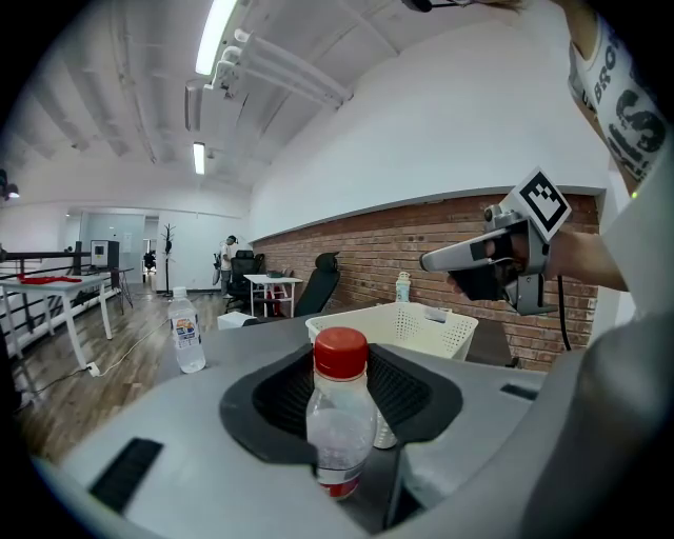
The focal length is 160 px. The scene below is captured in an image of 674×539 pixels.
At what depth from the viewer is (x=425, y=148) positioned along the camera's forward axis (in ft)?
2.584

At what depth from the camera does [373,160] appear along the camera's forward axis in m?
1.088

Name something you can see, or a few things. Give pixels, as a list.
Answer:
- red-capped bottle [340, 420]

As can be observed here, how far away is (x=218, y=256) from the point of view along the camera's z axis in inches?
138.59

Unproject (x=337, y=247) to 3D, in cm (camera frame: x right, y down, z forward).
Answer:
(-1.4, -19.7, 158.5)

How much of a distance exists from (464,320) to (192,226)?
17.121ft

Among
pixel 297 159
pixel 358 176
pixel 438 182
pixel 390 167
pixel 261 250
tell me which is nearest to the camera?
pixel 438 182

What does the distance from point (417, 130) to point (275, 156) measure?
306.9 centimetres

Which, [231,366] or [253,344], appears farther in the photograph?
[253,344]

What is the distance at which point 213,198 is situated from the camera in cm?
352.7

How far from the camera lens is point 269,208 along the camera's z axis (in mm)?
2822

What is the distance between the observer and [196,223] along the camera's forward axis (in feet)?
10.844

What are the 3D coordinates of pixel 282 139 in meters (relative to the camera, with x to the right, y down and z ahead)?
(-1.011, -2.313, 2.326)

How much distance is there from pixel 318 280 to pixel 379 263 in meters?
0.549

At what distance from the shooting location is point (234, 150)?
2.478 meters

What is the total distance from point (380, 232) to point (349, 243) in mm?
347

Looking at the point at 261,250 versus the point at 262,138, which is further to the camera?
the point at 261,250

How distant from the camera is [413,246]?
102.0 cm
